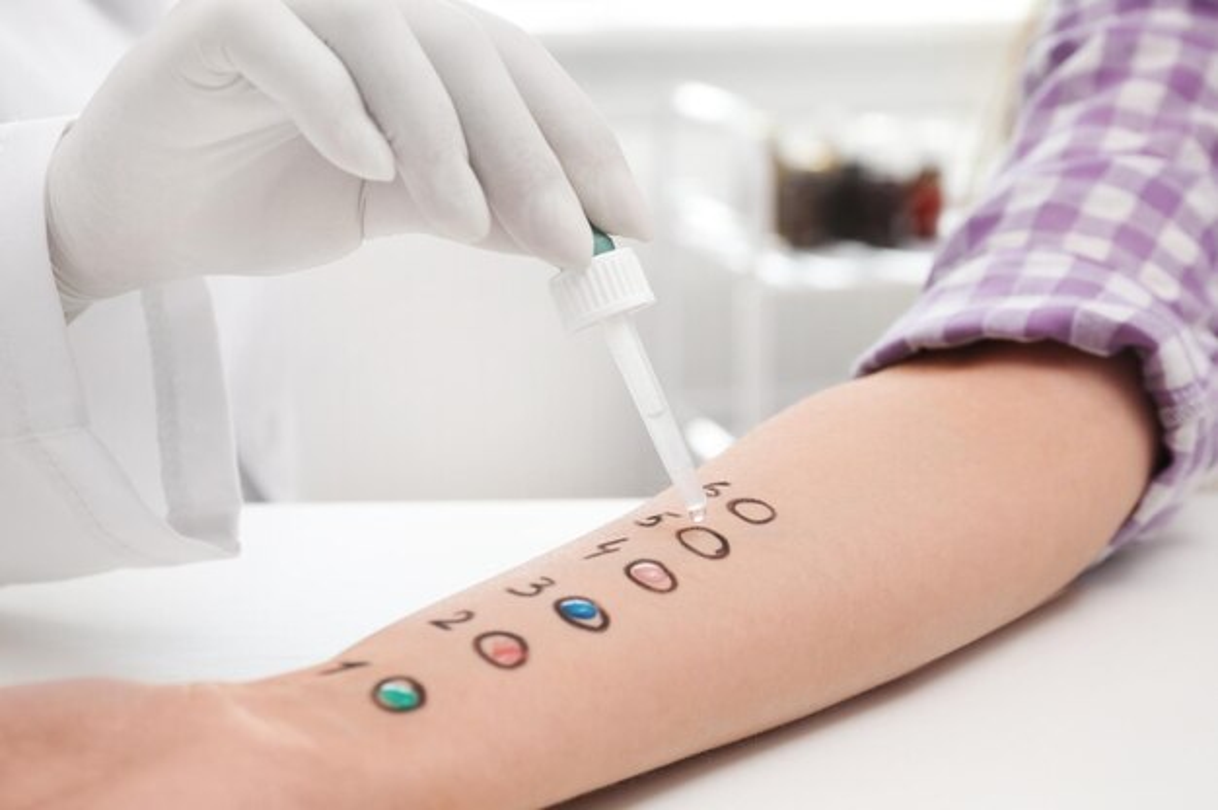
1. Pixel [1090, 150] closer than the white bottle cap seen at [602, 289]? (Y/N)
N
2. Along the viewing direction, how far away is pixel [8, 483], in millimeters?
543 millimeters
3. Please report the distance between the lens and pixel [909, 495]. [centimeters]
54.6 centimeters
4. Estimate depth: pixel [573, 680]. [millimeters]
470 millimeters
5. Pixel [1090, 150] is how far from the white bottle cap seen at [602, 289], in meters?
0.209 meters
